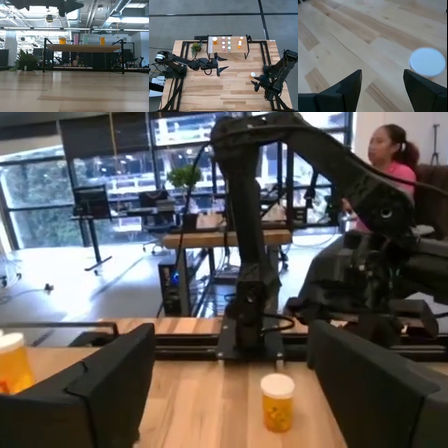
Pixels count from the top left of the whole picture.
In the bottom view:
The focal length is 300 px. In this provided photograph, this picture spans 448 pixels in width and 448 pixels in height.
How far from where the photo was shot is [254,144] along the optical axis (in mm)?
450

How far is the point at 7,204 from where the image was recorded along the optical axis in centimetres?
431.8

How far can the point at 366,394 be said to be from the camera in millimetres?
76

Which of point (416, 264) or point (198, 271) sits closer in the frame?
point (416, 264)

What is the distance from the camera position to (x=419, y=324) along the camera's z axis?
0.34 meters

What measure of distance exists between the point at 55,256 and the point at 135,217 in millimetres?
1419

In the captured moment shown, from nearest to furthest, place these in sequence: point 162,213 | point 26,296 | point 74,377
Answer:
point 74,377, point 26,296, point 162,213

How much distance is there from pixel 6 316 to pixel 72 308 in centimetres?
62.0

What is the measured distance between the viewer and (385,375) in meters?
0.07

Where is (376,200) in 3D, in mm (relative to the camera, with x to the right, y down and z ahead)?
(191, -99, 392)

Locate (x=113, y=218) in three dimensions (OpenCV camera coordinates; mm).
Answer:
(-1501, -828, 4001)

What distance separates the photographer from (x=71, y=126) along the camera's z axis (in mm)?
3944

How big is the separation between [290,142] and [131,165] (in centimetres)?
412.7

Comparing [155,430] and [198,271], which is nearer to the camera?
[155,430]

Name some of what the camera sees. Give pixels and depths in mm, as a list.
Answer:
- person (387, 163): 1809 mm

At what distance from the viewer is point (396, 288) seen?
0.41 meters

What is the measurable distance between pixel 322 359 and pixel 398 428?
1.27 inches

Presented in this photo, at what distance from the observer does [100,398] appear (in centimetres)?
6.2
